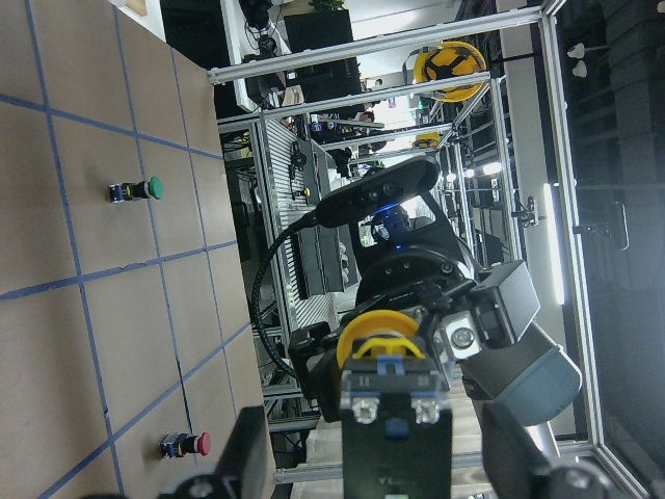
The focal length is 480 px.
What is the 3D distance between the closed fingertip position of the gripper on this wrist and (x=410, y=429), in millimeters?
21

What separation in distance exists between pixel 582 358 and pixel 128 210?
1177 mm

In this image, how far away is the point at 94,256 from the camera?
0.725 metres

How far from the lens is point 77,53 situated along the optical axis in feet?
2.470

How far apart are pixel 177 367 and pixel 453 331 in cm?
82.9

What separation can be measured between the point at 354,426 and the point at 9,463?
531 mm

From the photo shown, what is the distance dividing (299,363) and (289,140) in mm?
2278

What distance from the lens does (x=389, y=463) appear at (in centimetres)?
17.9

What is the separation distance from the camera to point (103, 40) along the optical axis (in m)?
0.834

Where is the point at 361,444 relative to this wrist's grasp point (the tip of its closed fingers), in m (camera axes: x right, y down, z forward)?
(-0.003, 0.014, 0.018)

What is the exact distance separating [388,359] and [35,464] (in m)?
0.568

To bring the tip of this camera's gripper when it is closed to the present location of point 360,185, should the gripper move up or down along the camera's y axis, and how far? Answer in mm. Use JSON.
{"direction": "up", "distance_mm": 101}

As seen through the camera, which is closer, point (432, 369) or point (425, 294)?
point (432, 369)

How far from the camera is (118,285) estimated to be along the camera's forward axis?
2.558 feet

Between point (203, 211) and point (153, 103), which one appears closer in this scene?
point (153, 103)

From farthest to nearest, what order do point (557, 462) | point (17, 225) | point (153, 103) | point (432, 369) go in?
point (153, 103), point (17, 225), point (432, 369), point (557, 462)

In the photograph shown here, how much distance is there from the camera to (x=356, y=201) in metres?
0.318

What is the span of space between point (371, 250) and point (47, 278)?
0.503 m

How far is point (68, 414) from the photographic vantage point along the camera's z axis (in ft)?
2.049

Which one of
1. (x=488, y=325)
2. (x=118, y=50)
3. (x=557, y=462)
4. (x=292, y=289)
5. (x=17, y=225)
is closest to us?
(x=557, y=462)

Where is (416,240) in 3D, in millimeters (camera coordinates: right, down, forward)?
(53, -7, 314)

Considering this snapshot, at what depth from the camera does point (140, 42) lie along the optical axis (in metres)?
0.971

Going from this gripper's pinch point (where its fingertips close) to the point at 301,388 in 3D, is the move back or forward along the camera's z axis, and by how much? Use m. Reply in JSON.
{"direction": "forward", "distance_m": 0.080}

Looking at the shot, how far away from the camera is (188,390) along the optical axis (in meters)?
0.968

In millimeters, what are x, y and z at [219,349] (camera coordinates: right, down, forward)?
(-278, 236, 1157)

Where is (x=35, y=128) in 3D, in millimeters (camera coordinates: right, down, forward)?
(-398, -164, 638)
